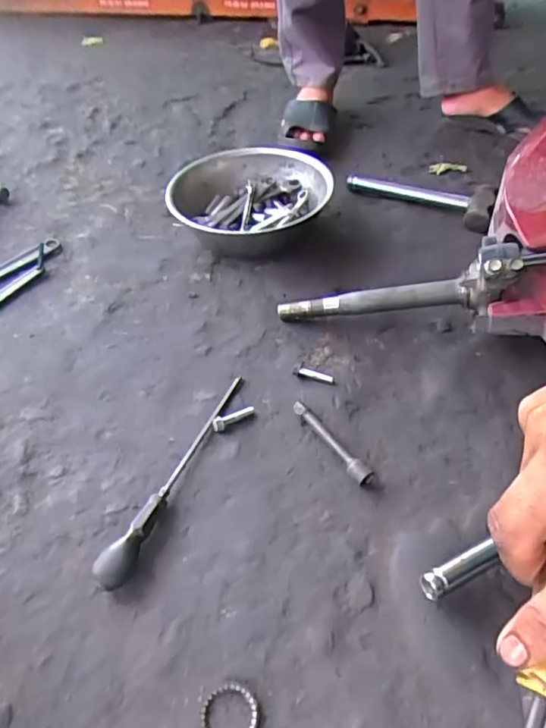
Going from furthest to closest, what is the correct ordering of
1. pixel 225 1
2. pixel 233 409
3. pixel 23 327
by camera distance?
1. pixel 225 1
2. pixel 23 327
3. pixel 233 409

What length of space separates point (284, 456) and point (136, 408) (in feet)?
0.65

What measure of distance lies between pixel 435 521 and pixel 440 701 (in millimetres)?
164

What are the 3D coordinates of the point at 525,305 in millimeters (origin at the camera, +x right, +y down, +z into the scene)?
(305, -71, 656)

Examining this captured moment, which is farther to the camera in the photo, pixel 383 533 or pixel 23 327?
pixel 23 327

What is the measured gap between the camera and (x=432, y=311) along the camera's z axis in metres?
0.76

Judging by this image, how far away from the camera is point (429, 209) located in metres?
0.95

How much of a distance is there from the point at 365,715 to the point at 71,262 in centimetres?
73.5

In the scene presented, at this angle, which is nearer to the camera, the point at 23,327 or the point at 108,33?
the point at 23,327

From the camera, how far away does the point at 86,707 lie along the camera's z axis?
1.541 feet

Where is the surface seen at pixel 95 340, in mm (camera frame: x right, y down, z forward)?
(-250, -34, 760)

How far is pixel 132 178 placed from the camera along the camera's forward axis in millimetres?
1030

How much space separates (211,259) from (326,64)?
532mm

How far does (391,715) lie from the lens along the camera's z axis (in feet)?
1.51

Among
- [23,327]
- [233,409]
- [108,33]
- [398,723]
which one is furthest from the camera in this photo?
[108,33]

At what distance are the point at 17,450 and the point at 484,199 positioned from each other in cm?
80.4

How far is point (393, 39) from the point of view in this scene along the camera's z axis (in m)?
1.60

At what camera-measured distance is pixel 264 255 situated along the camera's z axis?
84.3 centimetres

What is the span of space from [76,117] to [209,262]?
610mm

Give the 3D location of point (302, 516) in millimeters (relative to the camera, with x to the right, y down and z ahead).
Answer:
(32, 164, 583)

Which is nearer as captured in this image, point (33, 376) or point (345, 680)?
point (345, 680)

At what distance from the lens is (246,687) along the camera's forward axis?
1.562 ft

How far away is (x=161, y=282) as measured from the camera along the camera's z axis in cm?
83.3
